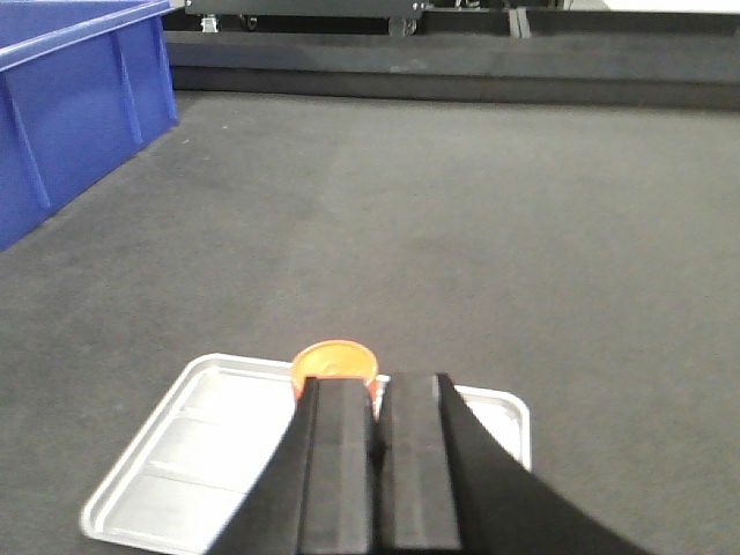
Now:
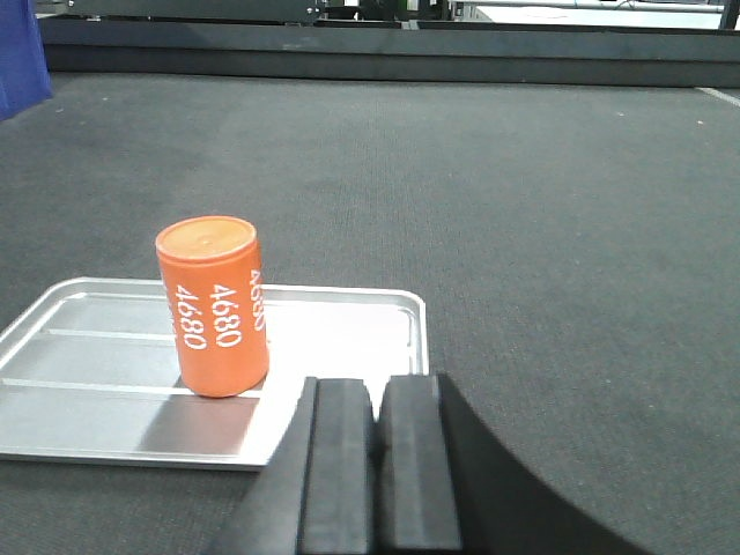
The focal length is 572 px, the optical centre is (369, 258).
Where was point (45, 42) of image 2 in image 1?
[171, 64]
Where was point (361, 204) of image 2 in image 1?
[465, 270]
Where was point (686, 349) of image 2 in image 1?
out of view
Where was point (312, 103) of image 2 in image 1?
[418, 133]
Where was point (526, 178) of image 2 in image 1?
[638, 244]
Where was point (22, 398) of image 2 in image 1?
[171, 485]
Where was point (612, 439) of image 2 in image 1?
out of view
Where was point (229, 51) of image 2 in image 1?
[338, 72]
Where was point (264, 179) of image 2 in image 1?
[371, 234]
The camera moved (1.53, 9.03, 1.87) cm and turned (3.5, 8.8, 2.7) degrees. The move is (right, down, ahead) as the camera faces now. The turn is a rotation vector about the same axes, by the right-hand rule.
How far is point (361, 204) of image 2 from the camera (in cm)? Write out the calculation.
Match in image 1: (465, 270)
Lens distortion: small
Without the rotation = (465, 270) rotated by (-3.5, -8.8, -2.7) degrees = (378, 302)
Disparity in y = 302 − 204 = 98 px
Pixels from centre = 302 − 258 = 44 px
Depth = (focal length × move down − pixels from centre × move ahead) / disparity = (572 × 9.03 − 44 × 1.87) / 98 = (5165.16 − 82.28) / 98 = 5082.88 / 98 = 51.9 cm
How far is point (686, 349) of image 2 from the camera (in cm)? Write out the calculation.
Match in image 1: out of view, so can't triangulate
Depth by eye ≈ 33.9 cm
